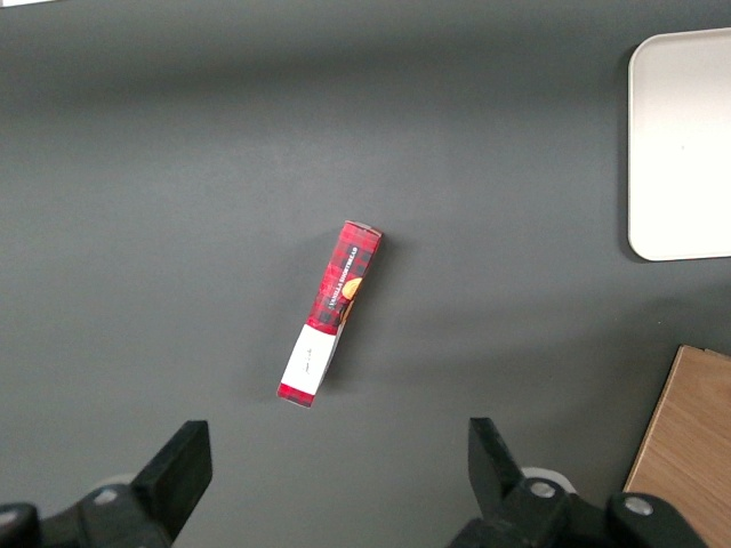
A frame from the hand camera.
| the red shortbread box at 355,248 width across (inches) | 1.5 |
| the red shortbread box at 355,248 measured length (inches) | 8.6 |
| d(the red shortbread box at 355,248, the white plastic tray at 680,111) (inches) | 16.4 |
